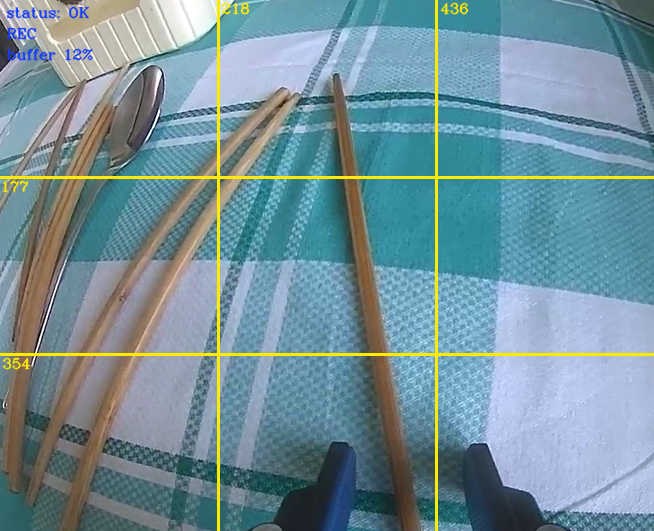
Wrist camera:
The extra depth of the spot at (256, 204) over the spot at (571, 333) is 5.5 cm.
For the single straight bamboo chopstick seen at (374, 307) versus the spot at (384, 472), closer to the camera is the spot at (384, 472).
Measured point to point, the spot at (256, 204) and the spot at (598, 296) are 13.9 cm apart.
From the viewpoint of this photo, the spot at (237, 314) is 15.3 cm away.
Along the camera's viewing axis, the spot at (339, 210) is 16.6 cm out.
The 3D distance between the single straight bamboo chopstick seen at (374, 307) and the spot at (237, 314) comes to 5.1 cm.
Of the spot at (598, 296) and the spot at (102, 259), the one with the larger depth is the spot at (102, 259).
